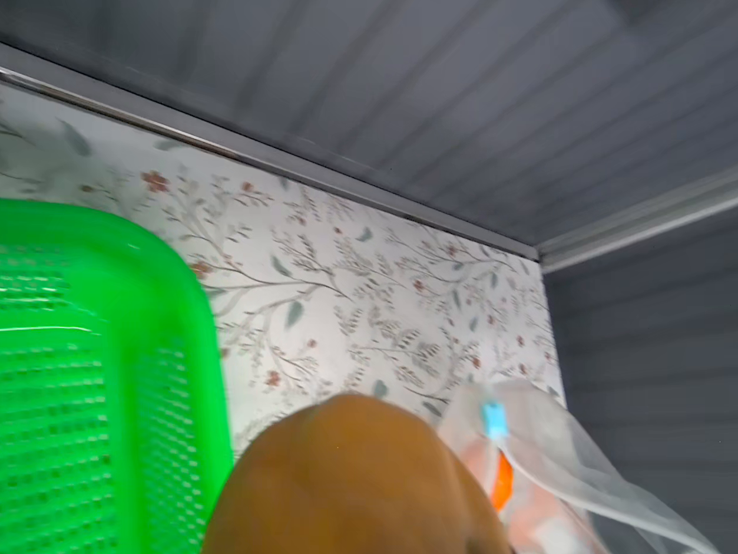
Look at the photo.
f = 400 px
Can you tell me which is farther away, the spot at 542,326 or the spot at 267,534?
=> The spot at 542,326.
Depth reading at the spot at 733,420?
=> 519mm.
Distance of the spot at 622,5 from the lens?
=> 324mm.
